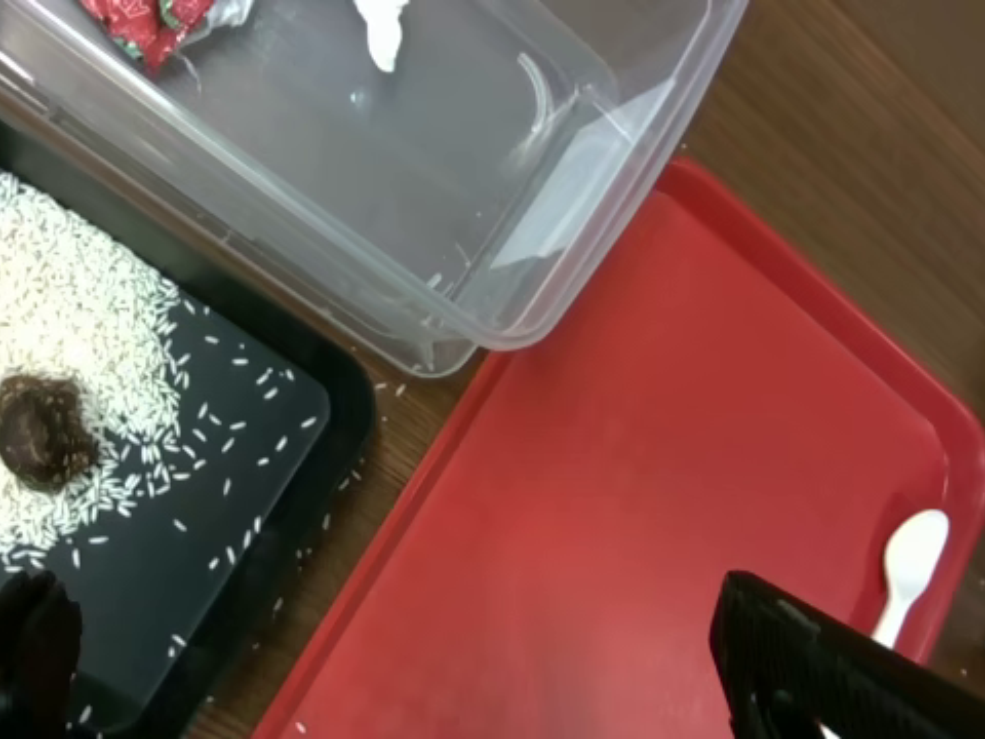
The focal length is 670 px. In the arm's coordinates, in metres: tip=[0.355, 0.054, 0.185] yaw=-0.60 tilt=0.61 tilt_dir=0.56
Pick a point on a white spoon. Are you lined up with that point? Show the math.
White spoon: pixel (916, 545)
Where the gripper would land, going straight down: (270, 491)
Error right in the picture ≈ 0.353 m
Error up in the picture ≈ -0.033 m
Picture right, in the arm's axes = (cos(yaw), sin(yaw)) = (cos(-0.60), sin(-0.60)) = (0.825, -0.565)
Picture up, in the arm's axes = (-sin(yaw), cos(yaw)) = (0.565, 0.825)
Move = error right × picture right + error up × picture up = 0.353 × (0.825, -0.565) + (-0.033) × (0.565, 0.825) = (0.273, -0.227) m
New position = tip + move = (0.355, 0.054) + (0.273, -0.227) = (0.628, -0.173) m
Length of the move = √(0.273² + (-0.227)²) = 0.355 m
Lined up (within 0.02 m)? 0.355 ≥ 0.02, so no
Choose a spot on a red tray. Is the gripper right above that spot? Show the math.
Red tray: pixel (719, 434)
Where the gripper would land, going straight down: (270, 491)
Error right in the picture ≈ 0.230 m
Error up in the picture ≈ 0.027 m
Picture right, in the arm's axes = (cos(yaw), sin(yaw)) = (cos(-0.60), sin(-0.60)) = (0.825, -0.565)
Picture up, in the arm's axes = (-sin(yaw), cos(yaw)) = (0.565, 0.825)
Move = error right × picture right + error up × picture up = 0.230 × (0.825, -0.565) + 0.027 × (0.565, 0.825) = (0.205, -0.108) m
New position = tip + move = (0.355, 0.054) + (0.205, -0.108) = (0.560, -0.054) m
Length of the move = √(0.205² + (-0.108)²) = 0.232 m
Lined up (within 0.02 m)? 0.232 ≥ 0.02, so no
